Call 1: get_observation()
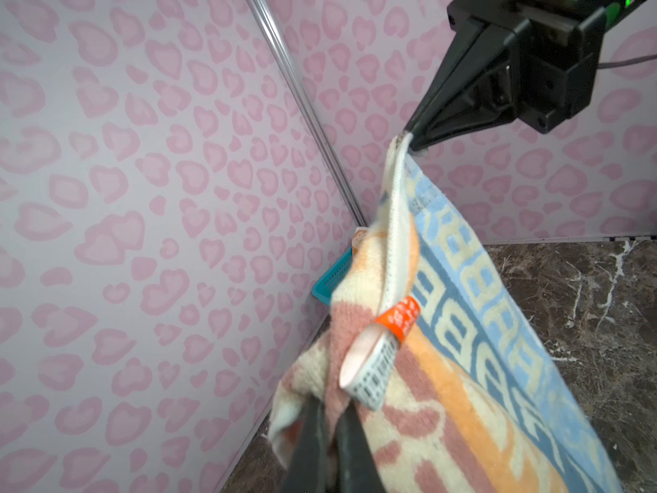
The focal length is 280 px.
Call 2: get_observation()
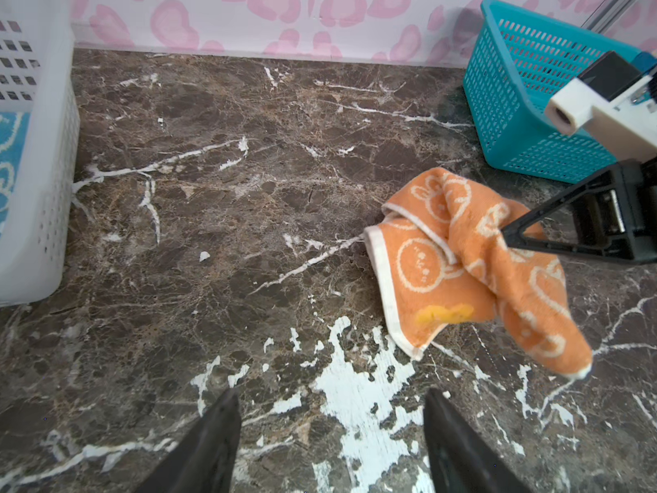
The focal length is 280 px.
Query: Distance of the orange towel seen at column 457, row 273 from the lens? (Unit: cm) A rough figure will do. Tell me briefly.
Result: I'd say 26 cm.
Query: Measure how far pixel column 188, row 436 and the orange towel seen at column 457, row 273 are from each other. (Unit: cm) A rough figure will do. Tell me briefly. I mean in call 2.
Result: About 24 cm.
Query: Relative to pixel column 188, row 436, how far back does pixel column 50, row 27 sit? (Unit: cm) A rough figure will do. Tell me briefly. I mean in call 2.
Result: By about 14 cm.
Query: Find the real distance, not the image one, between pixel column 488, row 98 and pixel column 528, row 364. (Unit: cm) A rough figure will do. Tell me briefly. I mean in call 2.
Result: Around 35 cm.
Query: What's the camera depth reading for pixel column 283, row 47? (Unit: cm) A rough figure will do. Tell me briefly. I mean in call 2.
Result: Looks like 44 cm.
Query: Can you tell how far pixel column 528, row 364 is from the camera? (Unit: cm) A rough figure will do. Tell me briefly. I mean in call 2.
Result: Its depth is about 30 cm.
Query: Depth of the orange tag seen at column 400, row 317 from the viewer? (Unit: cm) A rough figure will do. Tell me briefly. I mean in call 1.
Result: The orange tag seen at column 400, row 317 sits about 9 cm away.
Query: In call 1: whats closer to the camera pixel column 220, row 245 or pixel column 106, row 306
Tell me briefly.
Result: Pretty sure it's pixel column 106, row 306.
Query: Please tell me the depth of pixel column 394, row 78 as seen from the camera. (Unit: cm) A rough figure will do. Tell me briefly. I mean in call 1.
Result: 68 cm from the camera.
